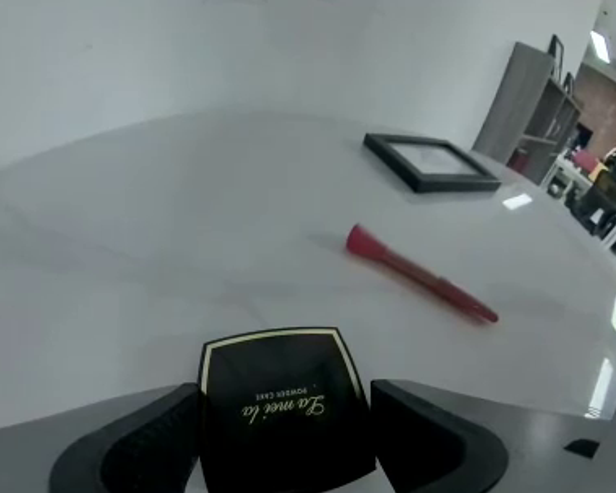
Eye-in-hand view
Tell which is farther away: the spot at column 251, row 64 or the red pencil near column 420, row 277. The spot at column 251, row 64
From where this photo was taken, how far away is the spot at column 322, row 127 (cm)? 33.3 cm
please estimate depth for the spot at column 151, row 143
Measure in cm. 25.5 cm
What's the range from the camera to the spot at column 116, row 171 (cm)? 20.8 cm
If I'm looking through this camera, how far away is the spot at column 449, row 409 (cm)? 7.1 cm
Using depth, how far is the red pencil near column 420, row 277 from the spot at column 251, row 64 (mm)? 383 mm
